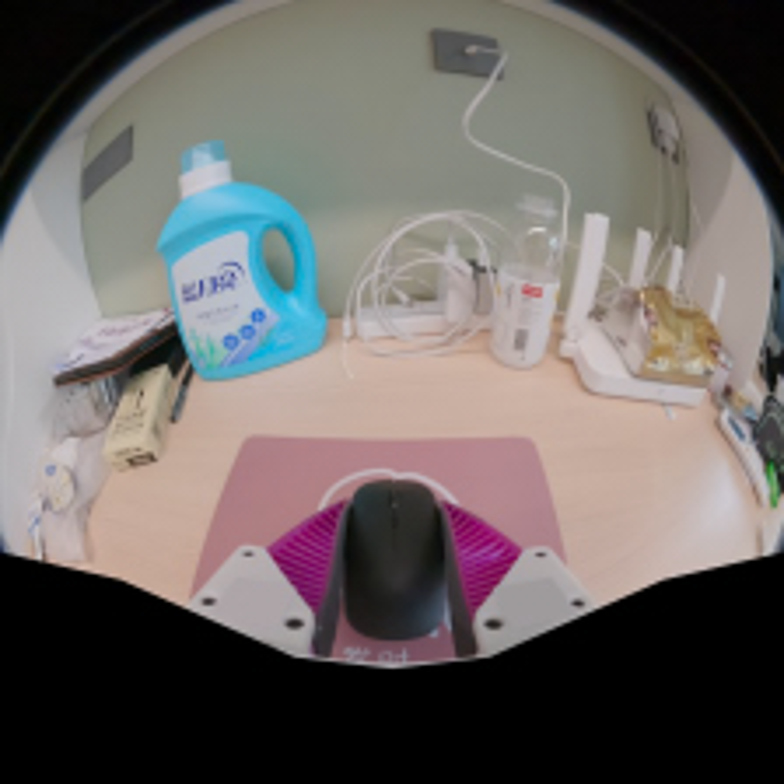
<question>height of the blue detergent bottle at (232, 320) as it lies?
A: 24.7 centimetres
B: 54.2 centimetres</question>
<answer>A</answer>
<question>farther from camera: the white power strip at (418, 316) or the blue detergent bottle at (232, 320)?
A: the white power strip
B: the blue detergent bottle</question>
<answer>A</answer>
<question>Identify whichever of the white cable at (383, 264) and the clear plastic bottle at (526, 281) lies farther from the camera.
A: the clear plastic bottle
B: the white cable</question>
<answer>B</answer>
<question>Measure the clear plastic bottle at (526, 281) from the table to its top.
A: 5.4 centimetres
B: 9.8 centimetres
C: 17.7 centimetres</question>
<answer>C</answer>
